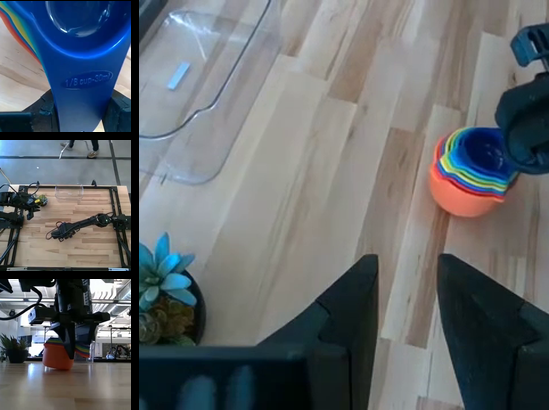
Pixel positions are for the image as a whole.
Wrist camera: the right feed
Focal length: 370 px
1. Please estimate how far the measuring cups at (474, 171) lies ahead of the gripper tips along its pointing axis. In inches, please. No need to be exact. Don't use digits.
nine inches
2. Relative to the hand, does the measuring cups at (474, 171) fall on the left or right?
right
